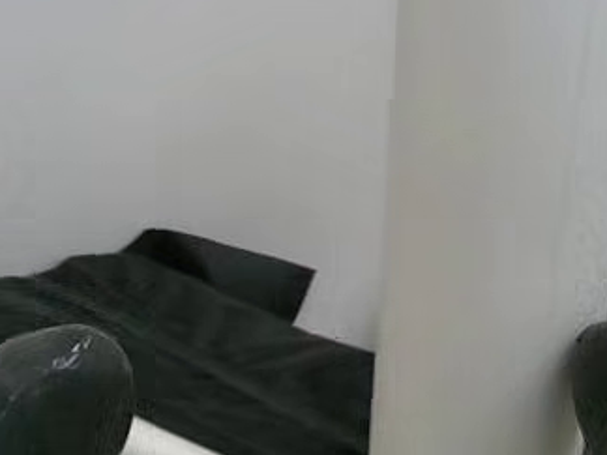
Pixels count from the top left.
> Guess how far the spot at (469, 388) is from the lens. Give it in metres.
0.097 m
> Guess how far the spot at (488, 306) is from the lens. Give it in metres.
0.095 m
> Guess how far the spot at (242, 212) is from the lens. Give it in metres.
0.830 m
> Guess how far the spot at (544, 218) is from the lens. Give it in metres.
0.093 m
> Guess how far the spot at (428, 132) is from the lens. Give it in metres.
0.094 m
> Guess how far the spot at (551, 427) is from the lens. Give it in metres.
0.099 m
